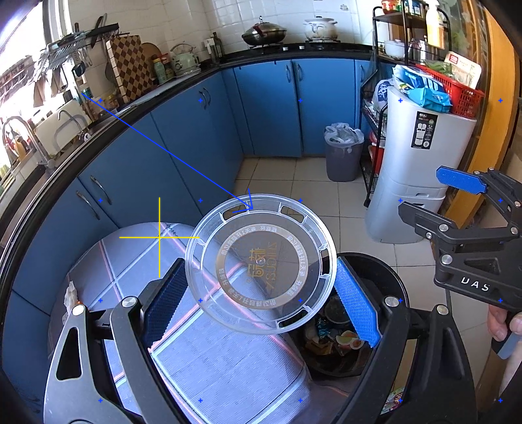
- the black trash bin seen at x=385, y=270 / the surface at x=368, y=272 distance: 45 millimeters
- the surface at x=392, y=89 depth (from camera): 500 millimeters
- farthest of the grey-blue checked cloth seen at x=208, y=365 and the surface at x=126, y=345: the grey-blue checked cloth seen at x=208, y=365
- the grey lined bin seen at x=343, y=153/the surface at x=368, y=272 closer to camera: the surface at x=368, y=272
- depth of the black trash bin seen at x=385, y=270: 301 millimeters
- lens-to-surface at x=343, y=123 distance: 1135 millimeters
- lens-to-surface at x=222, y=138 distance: 1182 millimeters
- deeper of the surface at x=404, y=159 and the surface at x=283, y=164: the surface at x=283, y=164
